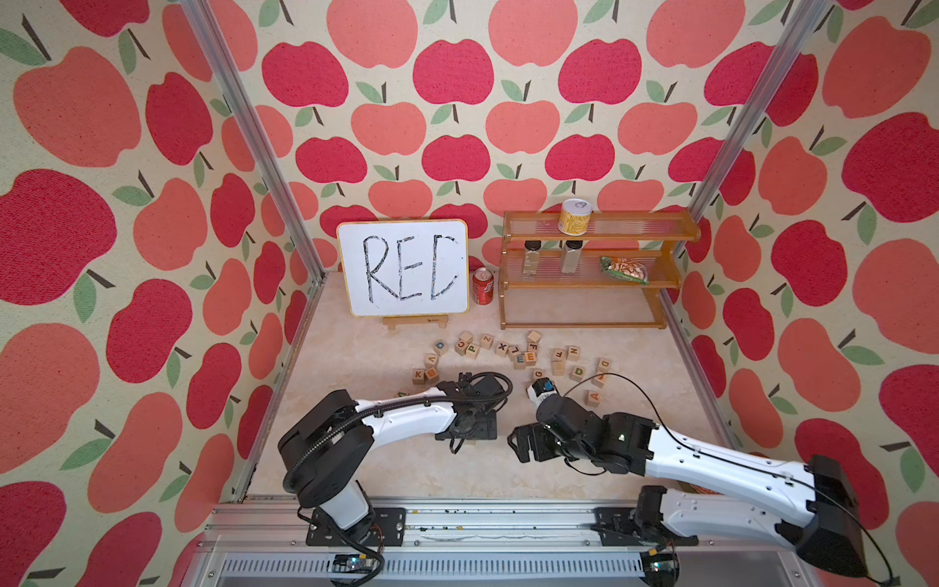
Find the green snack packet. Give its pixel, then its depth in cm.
(633, 270), 95.2 cm
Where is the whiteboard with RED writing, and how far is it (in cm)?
(396, 268), 99.2 cm
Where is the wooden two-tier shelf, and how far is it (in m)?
(615, 275), 0.965 m
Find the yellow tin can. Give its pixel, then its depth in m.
(573, 222), 0.883 m
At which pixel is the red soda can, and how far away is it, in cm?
(483, 280), 106.6 cm
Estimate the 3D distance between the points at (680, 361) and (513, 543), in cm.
66.4
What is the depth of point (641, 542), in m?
0.730
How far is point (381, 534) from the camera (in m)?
0.741
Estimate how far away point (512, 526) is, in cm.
76.8
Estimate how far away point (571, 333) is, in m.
1.072
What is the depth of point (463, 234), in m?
0.961
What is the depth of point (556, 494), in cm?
79.7
